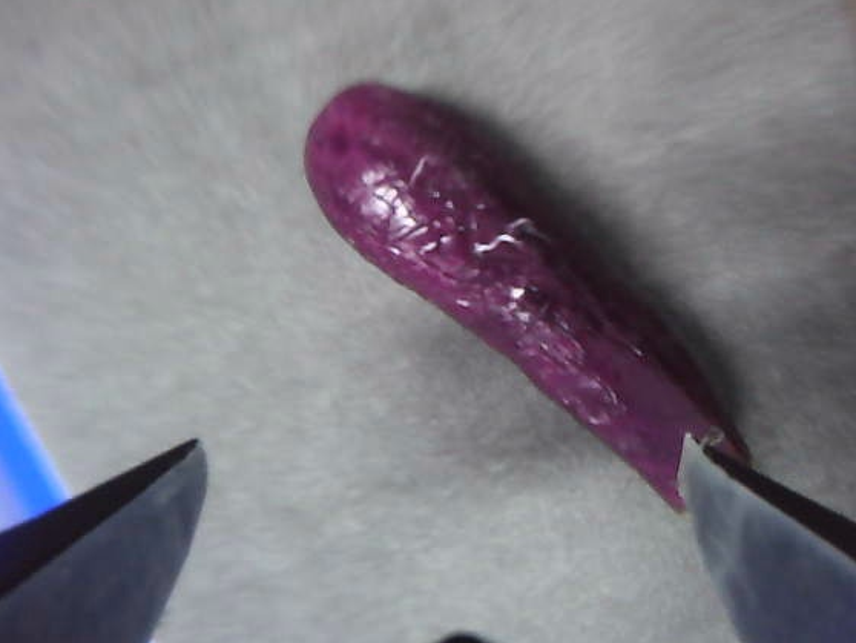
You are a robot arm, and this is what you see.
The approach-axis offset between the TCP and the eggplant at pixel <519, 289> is 4.9 centimeters.
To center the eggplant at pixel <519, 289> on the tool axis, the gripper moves 1.5 centimeters to the right and 2.2 centimeters up.
